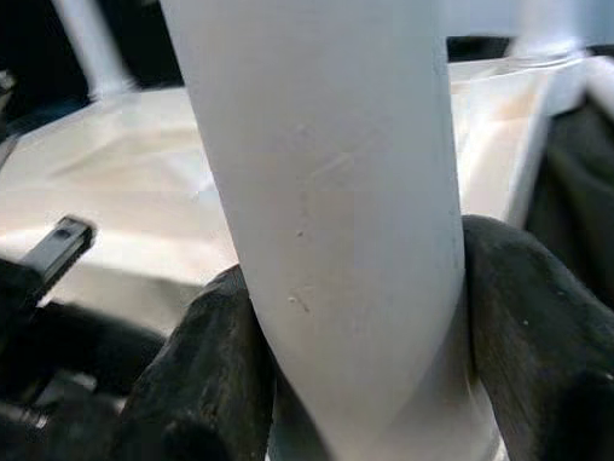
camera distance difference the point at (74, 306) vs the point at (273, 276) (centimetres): 8.8
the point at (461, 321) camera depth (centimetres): 7.5
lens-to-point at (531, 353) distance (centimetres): 6.1
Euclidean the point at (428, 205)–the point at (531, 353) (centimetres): 2.2
